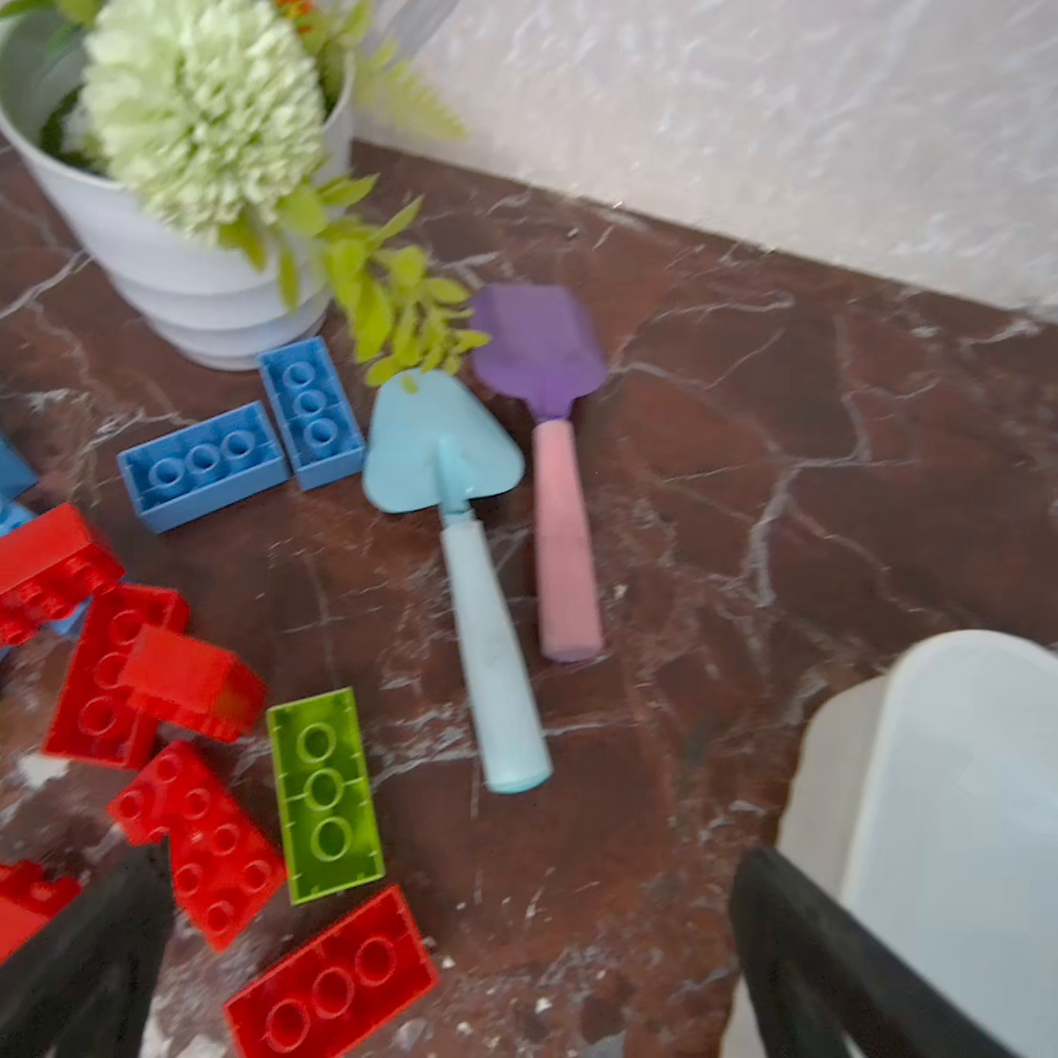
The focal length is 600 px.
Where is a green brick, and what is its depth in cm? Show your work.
Pixel: (333, 850)
Endpoints: (279, 803), (368, 787)
Span in pixels = √((368 − 279)² + (803 − 787)²) = 90 px
Physical span ≈ 3.3 cm
Distance = focal length × physical span / span in pixels = 600 × 3.3 / 90 = 22.0 cm
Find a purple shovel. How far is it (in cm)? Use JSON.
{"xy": [545, 365], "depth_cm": 29.4}
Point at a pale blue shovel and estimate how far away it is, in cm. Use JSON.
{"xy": [444, 457], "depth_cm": 26.9}
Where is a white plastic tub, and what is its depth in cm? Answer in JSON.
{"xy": [1056, 846], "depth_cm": 25.0}
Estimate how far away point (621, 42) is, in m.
0.329
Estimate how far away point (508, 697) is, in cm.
23.4
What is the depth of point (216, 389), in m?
0.304
